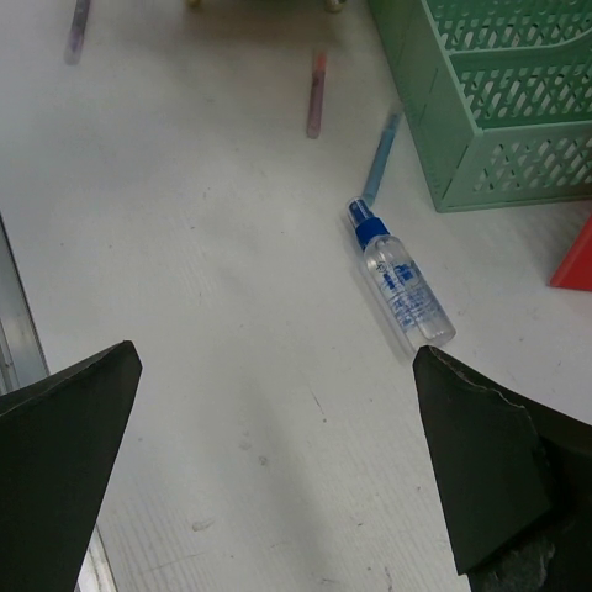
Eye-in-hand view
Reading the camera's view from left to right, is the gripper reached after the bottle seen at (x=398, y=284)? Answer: no
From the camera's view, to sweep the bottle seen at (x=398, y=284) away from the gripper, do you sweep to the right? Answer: yes
